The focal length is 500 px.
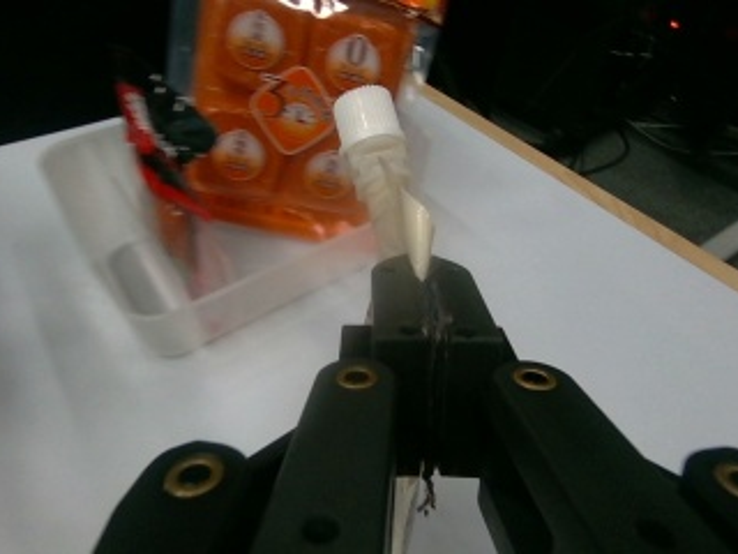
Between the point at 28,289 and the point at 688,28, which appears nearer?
the point at 28,289

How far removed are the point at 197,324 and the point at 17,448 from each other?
116 mm

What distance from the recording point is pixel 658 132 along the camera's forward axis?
1.79 metres

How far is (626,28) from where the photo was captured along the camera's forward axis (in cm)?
154.9

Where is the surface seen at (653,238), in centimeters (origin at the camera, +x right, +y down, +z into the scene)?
(25.6, -3.4, 45.1)

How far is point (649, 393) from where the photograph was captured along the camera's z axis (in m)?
0.32

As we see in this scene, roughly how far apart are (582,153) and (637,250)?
1424 millimetres

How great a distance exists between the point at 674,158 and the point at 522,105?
59.6 cm

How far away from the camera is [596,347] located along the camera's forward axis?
34.8 centimetres

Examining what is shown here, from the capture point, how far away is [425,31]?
1.159 ft

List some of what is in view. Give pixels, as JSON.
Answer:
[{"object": "white screw cap", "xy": [367, 114]}]

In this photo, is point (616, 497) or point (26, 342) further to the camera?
point (26, 342)

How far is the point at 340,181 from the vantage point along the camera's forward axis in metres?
0.38

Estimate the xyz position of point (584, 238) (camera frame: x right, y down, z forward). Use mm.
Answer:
(184, -32, 427)

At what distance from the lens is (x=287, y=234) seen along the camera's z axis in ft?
1.31

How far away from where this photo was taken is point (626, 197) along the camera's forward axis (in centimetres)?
154.4

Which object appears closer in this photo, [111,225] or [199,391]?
[199,391]
